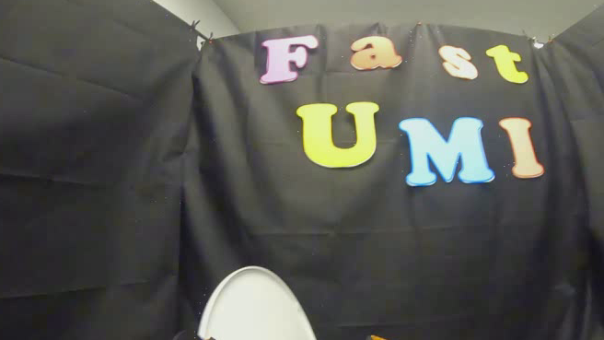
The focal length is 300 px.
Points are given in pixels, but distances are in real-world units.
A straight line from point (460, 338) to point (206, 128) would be 1419 millimeters long.
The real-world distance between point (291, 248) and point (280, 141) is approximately 468 millimeters.
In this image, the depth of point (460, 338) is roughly 882 millimeters.
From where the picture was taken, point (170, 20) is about 1192 millimeters away.
